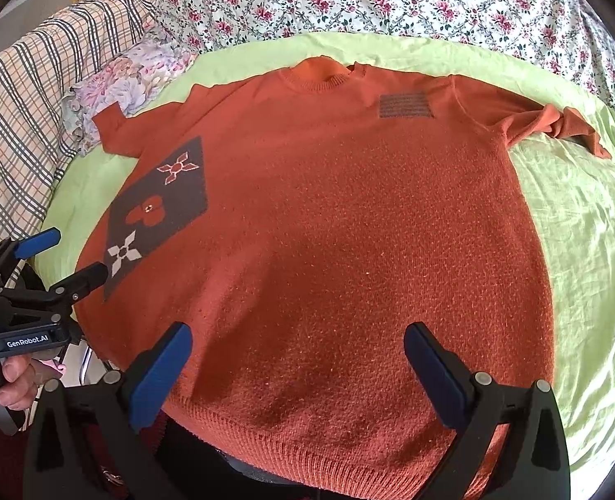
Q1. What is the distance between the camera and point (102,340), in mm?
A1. 168 millimetres

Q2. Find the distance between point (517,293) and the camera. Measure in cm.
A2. 11.6 centimetres

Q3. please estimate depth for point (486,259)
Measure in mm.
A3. 135 millimetres

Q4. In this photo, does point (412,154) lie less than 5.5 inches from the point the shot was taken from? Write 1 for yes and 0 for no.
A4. 0

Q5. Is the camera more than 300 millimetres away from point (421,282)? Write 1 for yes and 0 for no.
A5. 0

